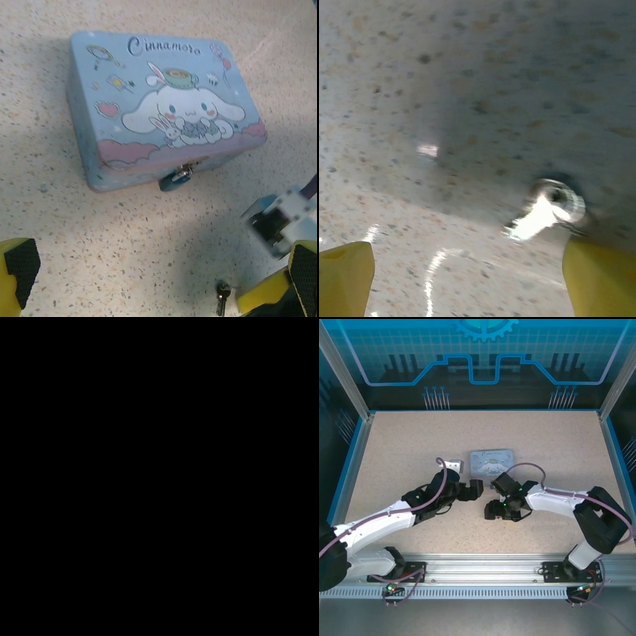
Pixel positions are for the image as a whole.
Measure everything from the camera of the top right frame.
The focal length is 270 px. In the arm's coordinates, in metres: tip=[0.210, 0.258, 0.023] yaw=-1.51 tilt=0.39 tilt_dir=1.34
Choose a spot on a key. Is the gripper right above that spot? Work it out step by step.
Key: pixel (545, 209)
Spot straight below the gripper: (479, 232)
Gap right in the picture: about 0.024 m
Gap up in the picture: about 0.016 m
Picture right, in the arm's axes = (cos(yaw), sin(yaw)) = (cos(-1.51), sin(-1.51)) = (0.061, -0.998)
Picture up, in the arm's axes = (-sin(yaw), cos(yaw)) = (0.998, 0.061)
Move = gap right * picture right + gap up * picture up = 0.024 * (0.061, -0.998) + 0.016 * (0.998, 0.061) = (0.017, -0.023) m
Target = tip + move = (0.210, 0.258) + (0.017, -0.023) = (0.227, 0.235) m
Distance to move = sqrt(0.017^2 + (-0.023)^2) = 0.029 m
Lined up (within 0.02 m)? 0.029 >= 0.02, so no
